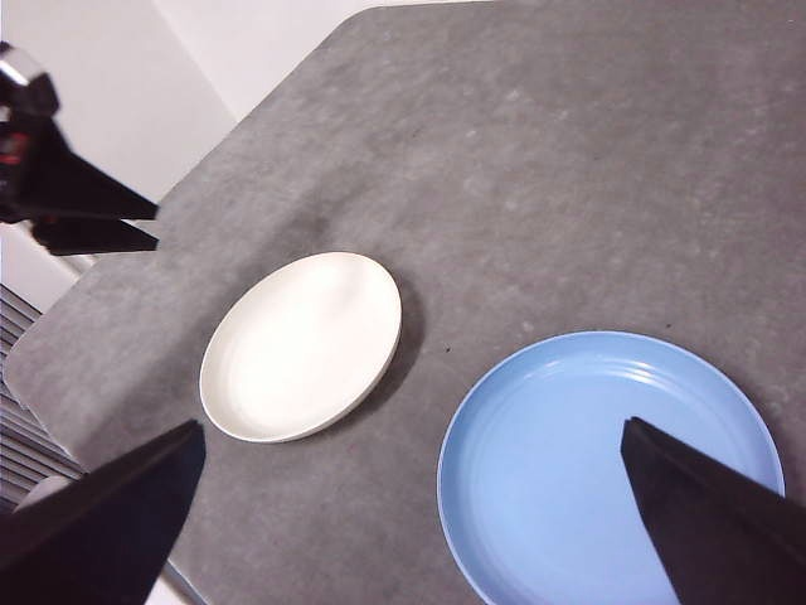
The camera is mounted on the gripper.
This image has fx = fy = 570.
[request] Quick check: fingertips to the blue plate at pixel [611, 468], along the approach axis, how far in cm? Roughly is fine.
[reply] 19
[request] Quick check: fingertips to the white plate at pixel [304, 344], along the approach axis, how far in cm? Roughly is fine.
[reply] 37
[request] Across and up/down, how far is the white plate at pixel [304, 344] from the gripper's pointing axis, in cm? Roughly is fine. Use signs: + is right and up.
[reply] -10, -16
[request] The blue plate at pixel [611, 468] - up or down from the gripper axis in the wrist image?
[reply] down
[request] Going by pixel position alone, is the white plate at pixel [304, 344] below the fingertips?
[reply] no
